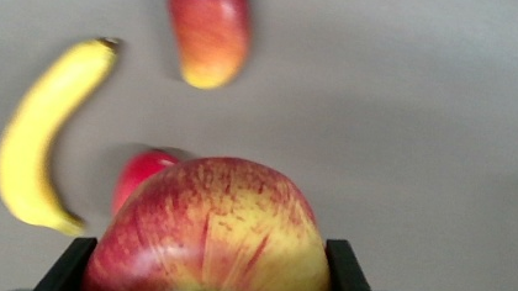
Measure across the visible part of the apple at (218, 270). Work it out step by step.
Actual size ≈ 6.7 cm
Endpoints: (85, 270), (327, 270)
Apparent size = 327 - 85 = 242 px
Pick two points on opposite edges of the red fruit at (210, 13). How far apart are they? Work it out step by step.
Actual size ≈ 6.4 cm
Endpoints: (171, 21), (249, 6)
Apparent size = sqrt((249 - 171)^2 + (21 - 6)^2) = 79 px
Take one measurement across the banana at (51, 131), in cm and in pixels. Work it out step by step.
Actual size ≈ 16.2 cm
Endpoints: (33, 223), (67, 50)
Apparent size = sqrt((67 - 33)^2 + (223 - 50)^2) = 176 px
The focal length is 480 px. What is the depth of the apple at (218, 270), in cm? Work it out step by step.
Depth = focal length * actual size / apparent size = 480 * 6.7 / 242 = 13.3 cm
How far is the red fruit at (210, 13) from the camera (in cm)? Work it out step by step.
Depth = focal length * actual size / apparent size = 480 * 6.4 / 79 = 38.9 cm
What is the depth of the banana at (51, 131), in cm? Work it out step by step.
Depth = focal length * actual size / apparent size = 480 * 16.2 / 176 = 44.2 cm
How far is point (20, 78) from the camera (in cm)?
43.1
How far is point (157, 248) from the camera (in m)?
0.122
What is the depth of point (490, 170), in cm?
49.0
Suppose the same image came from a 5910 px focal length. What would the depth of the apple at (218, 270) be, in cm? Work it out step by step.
Depth = focal length * actual size / apparent size = 5910 * 6.7 / 242 = 163.6 cm
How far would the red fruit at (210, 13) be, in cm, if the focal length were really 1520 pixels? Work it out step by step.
Depth = focal length * actual size / apparent size = 1520 * 6.4 / 79 = 123.1 cm
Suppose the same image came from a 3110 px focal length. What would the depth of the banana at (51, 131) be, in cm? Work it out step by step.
Depth = focal length * actual size / apparent size = 3110 * 16.2 / 176 = 286.3 cm
